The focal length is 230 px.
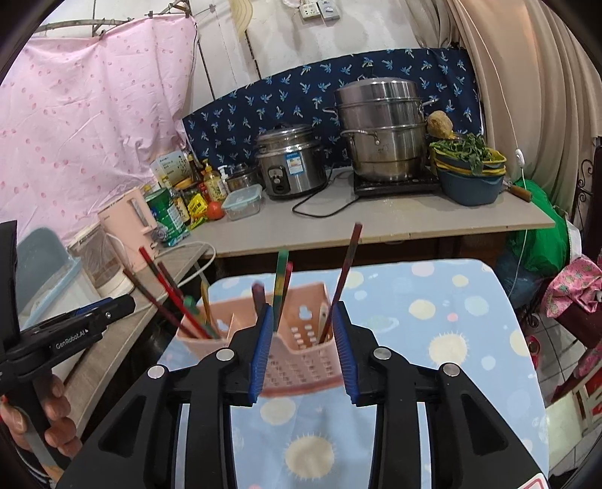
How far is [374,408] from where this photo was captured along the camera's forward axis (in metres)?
0.240

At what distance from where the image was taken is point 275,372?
257mm

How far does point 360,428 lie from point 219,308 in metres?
0.240

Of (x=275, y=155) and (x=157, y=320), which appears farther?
(x=275, y=155)

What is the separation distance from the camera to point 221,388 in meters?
0.062

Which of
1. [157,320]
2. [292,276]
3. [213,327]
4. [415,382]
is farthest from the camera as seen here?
[157,320]

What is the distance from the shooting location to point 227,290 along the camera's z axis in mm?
554

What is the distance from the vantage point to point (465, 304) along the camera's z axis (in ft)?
1.062

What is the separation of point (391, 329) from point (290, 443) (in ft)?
0.754

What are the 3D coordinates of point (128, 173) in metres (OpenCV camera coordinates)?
(-0.728, -0.331, 0.736)

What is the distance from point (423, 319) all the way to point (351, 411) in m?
0.186

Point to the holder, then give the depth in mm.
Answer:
[301, 361], 246 mm

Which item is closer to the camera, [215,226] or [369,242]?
[369,242]

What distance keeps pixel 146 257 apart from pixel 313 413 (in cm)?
29.0

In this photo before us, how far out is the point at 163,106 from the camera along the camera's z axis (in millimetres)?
809

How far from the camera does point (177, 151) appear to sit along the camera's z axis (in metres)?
1.032

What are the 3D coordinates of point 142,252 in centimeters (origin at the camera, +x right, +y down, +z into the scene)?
(-18.9, -0.1, 22.9)

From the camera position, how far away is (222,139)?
41.54 inches
